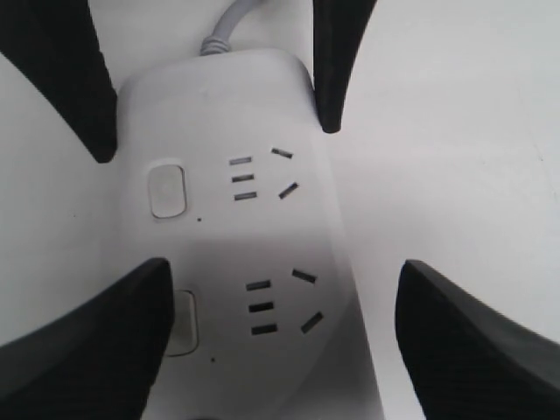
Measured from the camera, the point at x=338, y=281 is 13.3 centimeters away.
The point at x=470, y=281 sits 15.9 centimeters from the camera.
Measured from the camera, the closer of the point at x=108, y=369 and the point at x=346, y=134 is the point at x=108, y=369.
